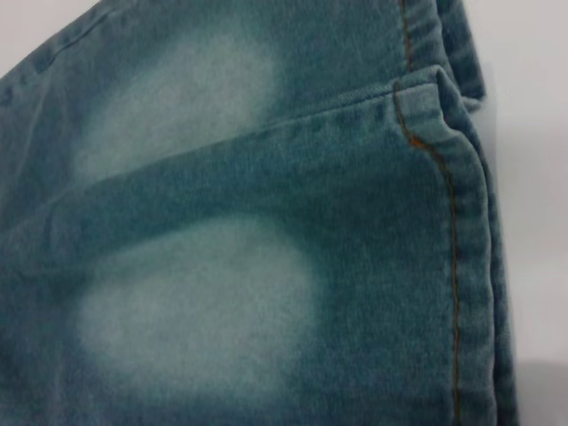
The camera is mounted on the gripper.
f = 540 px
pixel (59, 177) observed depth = 381 mm.
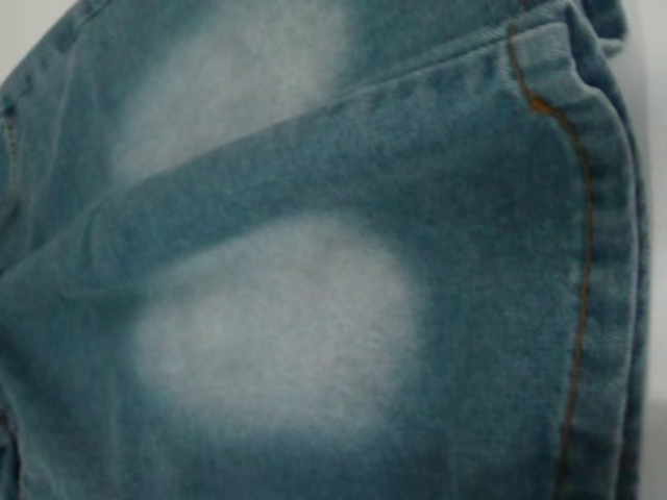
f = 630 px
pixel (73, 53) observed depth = 397 mm.
